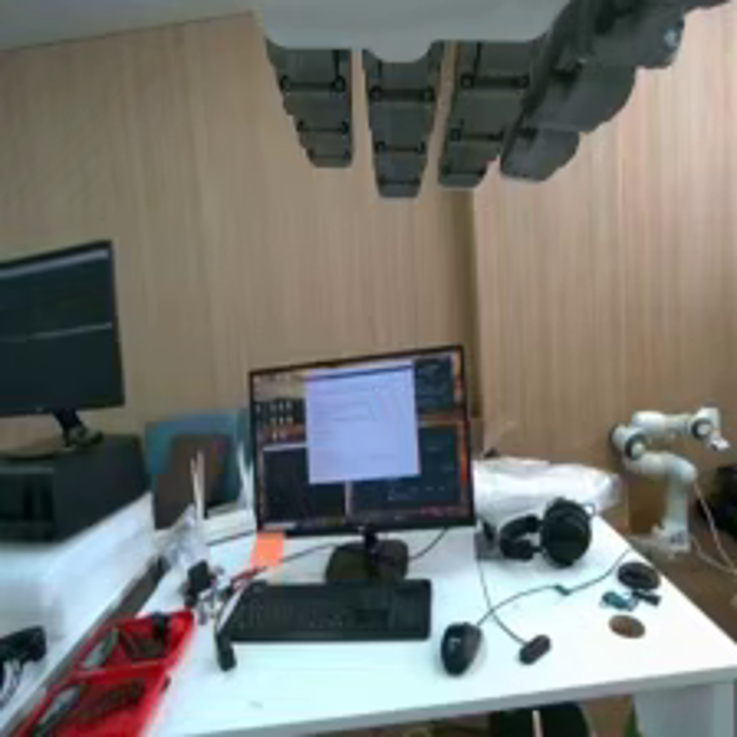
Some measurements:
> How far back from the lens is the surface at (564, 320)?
~2.53 metres
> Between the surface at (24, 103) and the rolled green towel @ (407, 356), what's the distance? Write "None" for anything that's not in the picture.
None
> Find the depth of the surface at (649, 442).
~2.57 metres
